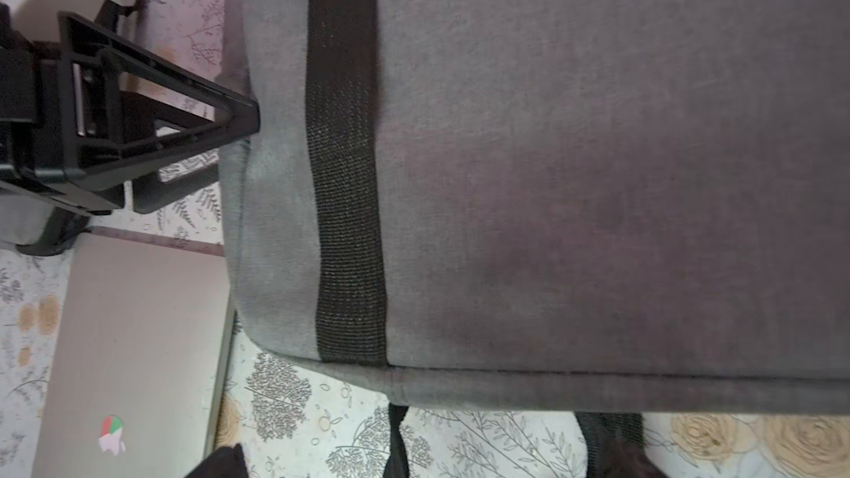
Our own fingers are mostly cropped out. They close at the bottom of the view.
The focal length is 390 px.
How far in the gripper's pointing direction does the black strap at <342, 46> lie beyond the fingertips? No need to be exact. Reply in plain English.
In the gripper's forward direction, the gap from the tips to the black strap at <342, 46> measures 0.12 m.
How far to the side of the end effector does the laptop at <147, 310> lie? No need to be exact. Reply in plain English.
The horizontal offset in the image from the tool tip to the laptop at <147, 310> is 0.23 m to the left.
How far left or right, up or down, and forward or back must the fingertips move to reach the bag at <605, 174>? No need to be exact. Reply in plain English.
Measured from the fingertips in the gripper frame, the bag at <605, 174> lies 0.06 m to the right, 0.05 m up and 0.07 m forward.
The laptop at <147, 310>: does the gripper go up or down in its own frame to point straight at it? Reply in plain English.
In the gripper frame, pointing straight at the laptop at <147, 310> requires the gripper to move down.
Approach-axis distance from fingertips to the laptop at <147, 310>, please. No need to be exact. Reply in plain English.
For the fingertips to be even with the laptop at <147, 310>, the arm must advance 0.21 m.
